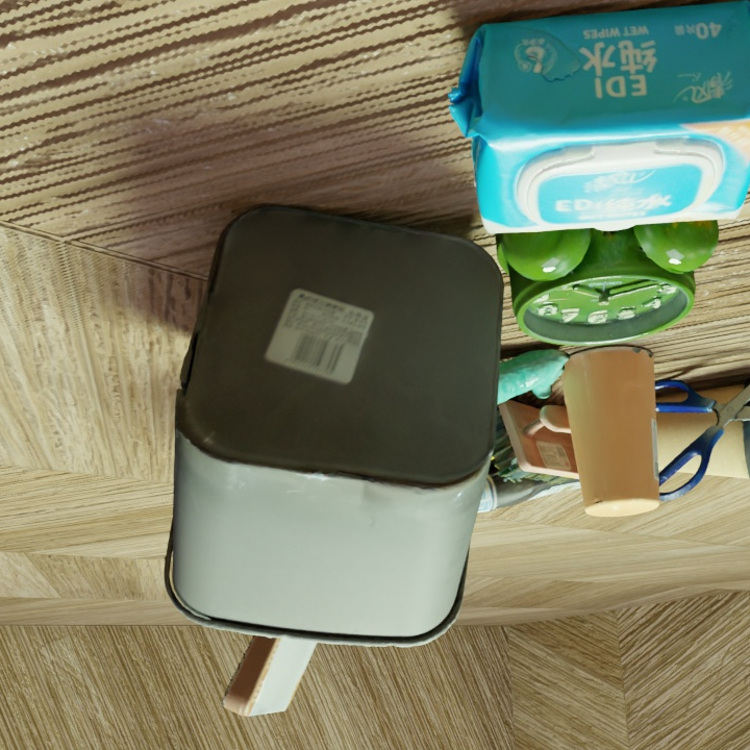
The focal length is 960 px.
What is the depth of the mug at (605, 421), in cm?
76.0
